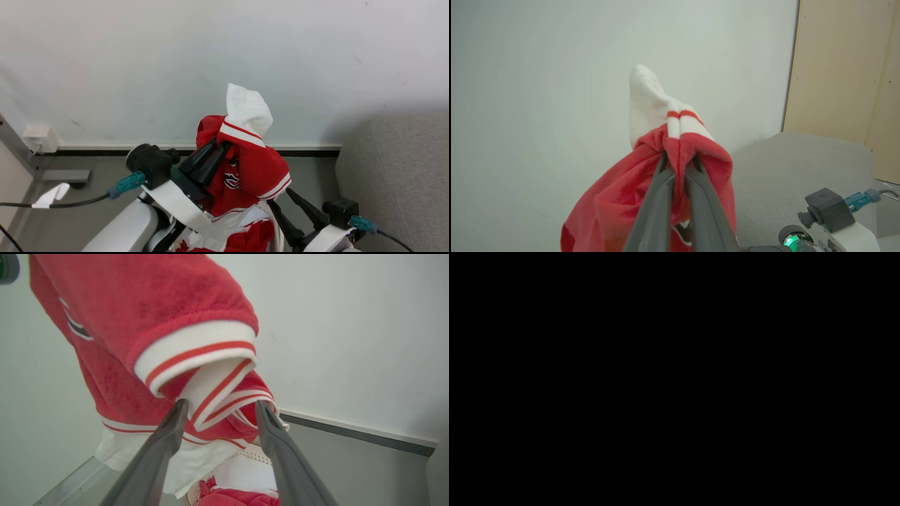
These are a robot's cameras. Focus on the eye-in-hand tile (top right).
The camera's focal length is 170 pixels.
What's the depth of the seat near x=787, y=168 in this frame?
Somewhere near 70.2 centimetres.
What's the depth of pixel x=770, y=117 in this frame?
Somewhere near 130.5 centimetres.
What's the depth of pixel x=537, y=150 in this frame?
Somewhere near 42.6 centimetres.
What's the depth of pixel x=762, y=188 in this frame?
Somewhere near 59.0 centimetres.
What's the depth of pixel x=750, y=44 in this frame?
Somewhere near 94.9 centimetres.
